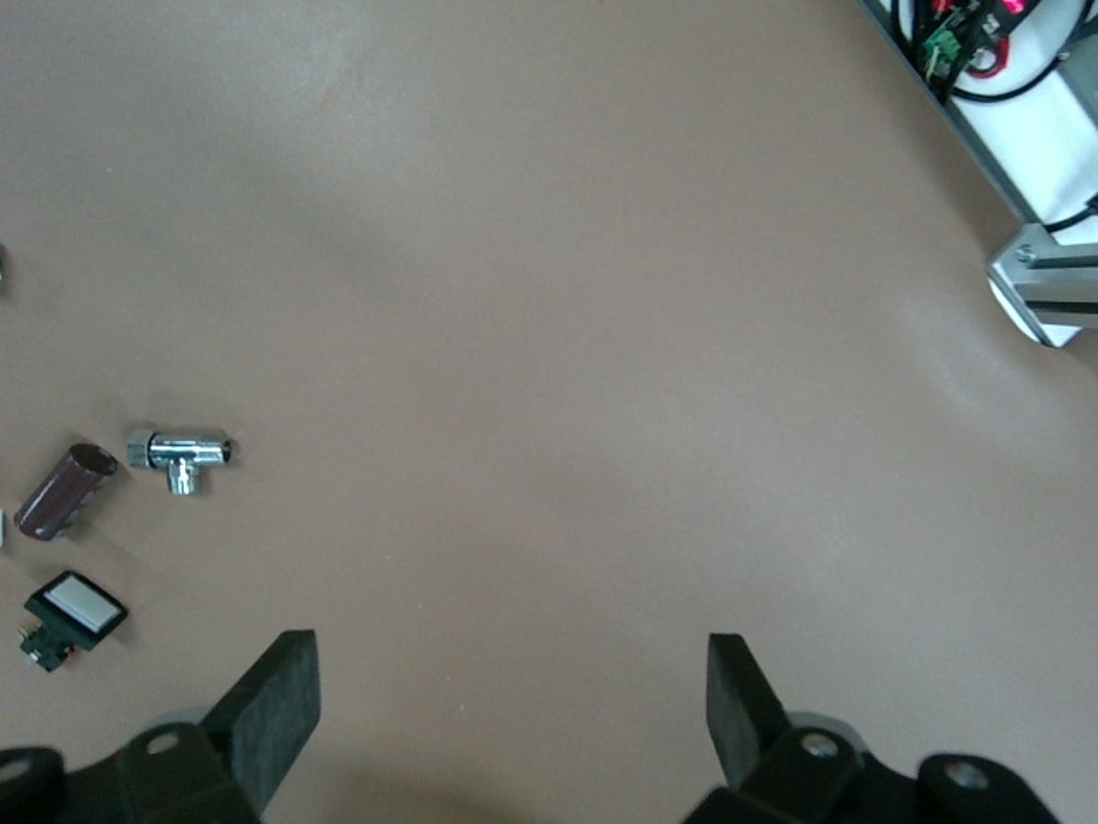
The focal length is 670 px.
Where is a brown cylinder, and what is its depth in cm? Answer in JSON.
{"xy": [69, 490], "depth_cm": 41.8}
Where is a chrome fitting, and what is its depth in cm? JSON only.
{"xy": [180, 454], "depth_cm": 42.2}
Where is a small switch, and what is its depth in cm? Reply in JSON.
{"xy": [74, 608], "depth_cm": 43.1}
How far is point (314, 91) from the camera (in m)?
0.405
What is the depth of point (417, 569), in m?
0.466
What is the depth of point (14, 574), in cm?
44.8
